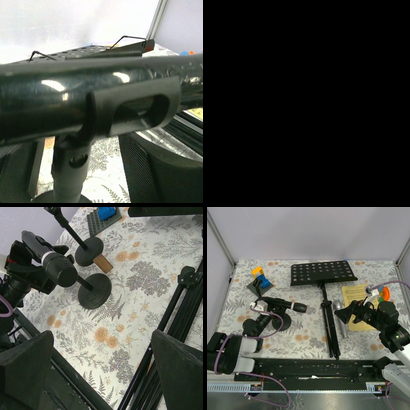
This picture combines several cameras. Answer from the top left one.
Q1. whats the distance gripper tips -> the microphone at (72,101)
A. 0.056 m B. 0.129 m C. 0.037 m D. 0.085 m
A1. D

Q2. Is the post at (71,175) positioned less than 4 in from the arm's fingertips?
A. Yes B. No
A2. A

